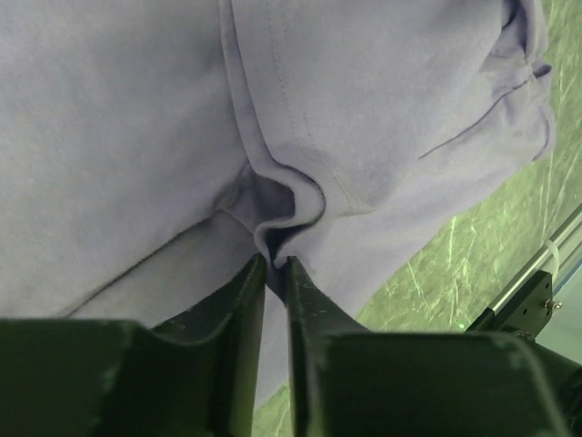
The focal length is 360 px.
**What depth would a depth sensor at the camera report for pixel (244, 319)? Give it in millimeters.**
101

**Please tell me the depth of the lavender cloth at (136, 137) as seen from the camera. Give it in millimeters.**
134

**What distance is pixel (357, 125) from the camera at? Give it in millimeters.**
153

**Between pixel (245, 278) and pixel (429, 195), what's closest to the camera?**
pixel (245, 278)

